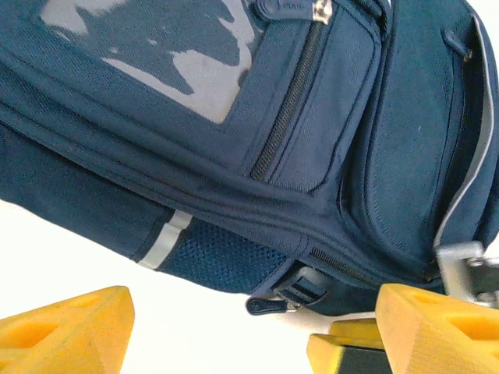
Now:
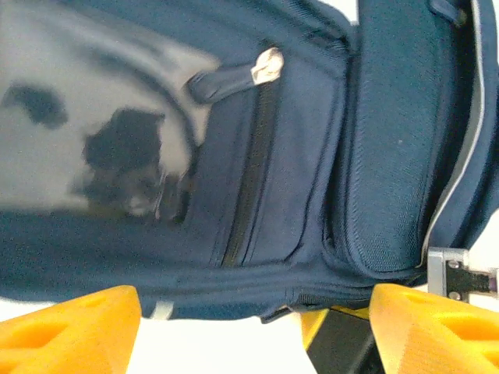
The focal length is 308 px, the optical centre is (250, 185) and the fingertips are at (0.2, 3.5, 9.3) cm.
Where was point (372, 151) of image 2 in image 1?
[394, 124]
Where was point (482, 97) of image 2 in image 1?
[492, 117]
